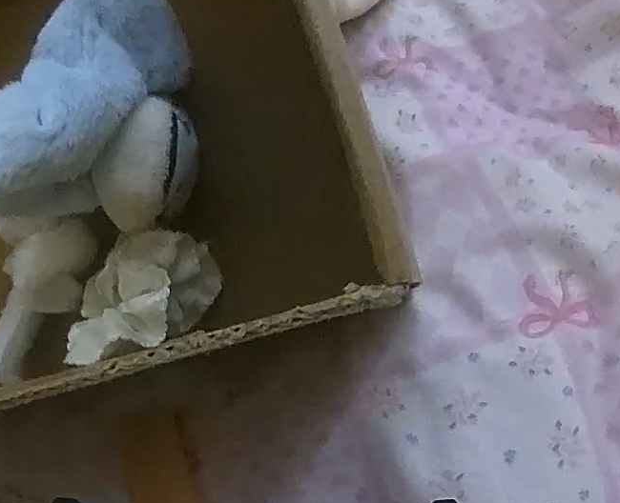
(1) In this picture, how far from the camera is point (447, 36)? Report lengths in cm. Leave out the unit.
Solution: 23.1
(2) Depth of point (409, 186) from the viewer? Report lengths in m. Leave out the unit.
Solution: 0.197
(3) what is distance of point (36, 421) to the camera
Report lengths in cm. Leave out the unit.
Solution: 19.1
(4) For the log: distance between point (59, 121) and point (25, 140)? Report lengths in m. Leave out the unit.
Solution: 0.009
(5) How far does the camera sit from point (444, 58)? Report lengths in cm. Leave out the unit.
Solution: 22.8
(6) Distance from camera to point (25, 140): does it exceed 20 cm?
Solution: no
